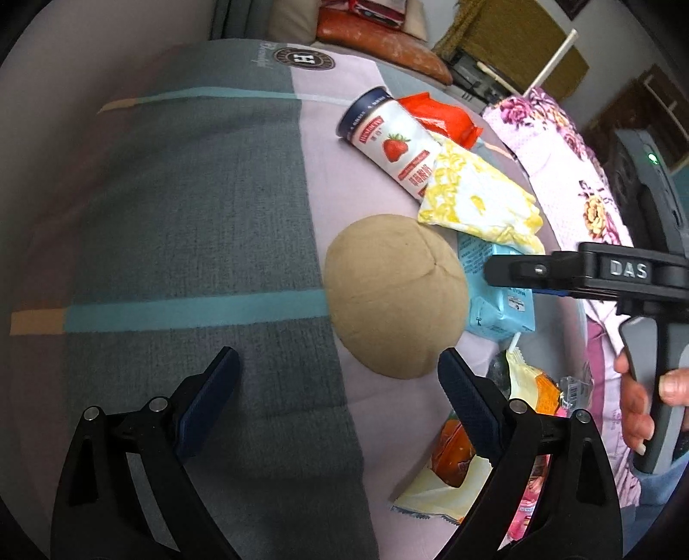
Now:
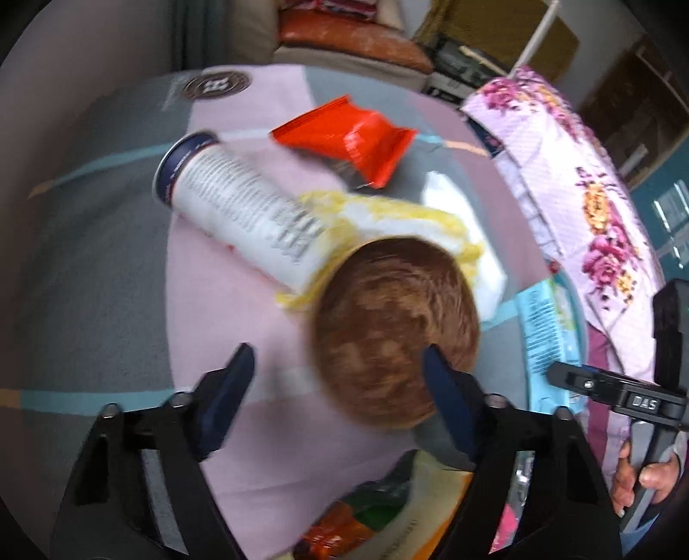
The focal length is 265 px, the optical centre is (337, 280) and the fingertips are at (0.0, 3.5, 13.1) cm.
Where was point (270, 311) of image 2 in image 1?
[408, 215]
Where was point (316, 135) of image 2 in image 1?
[416, 116]
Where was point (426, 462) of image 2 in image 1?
[513, 361]
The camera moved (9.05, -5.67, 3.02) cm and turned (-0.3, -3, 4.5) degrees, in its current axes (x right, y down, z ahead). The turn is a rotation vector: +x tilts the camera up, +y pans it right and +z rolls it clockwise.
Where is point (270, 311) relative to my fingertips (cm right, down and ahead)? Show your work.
In image 1: (408, 215)
Lens distortion: small
With the camera's turn undone = (408, 215) rotated by (0.3, 3, -4.5) degrees = (418, 207)
Shift in x = 418 - 270 = 148 px
Pixels from centre = 418 - 337 = 81 px
Depth = (focal length · move right - pixels from centre · move ahead) / shift = (265 · 9.05 - 81 · 3.02) / 148 = (2398.25 - 244.62) / 148 = 2153.63 / 148 = 14.6 cm
Right of the camera = (x - centre x) · depth / focal length = (270 - 337) · 14.6 / 265 = -3.7 cm
Down from the camera = (y - centre y) · depth / focal length = (311 - 280) · 14.6 / 265 = 1.7 cm
Offset = (right, down, depth) - fingertips = (-3.7, 1.7, 14.6) - (0.0, 3.5, 13.1) = (-3.7, -1.8, 1.5) cm
If I closed now, would that point be between the fingertips? no
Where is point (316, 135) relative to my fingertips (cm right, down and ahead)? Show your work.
In image 1: (416, 116)
Lens distortion: too large to triangulate
Estimated depth ≈ 17.8 cm
Right of the camera ≈ -1.6 cm
Down from the camera ≈ -10.9 cm
Offset = (right, down, depth) - fingertips = (-1.6, -10.9, 17.8) - (0.0, 3.5, 13.1) = (-1.6, -14.4, 4.7) cm
If I closed now, would that point be between the fingertips? no
